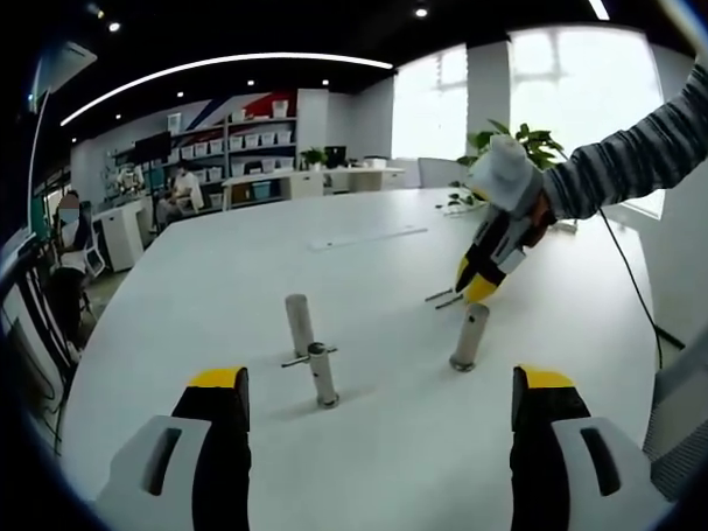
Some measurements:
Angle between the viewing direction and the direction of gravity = 65°
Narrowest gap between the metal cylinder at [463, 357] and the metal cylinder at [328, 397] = 10.6 centimetres
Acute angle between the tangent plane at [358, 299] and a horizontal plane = 0°
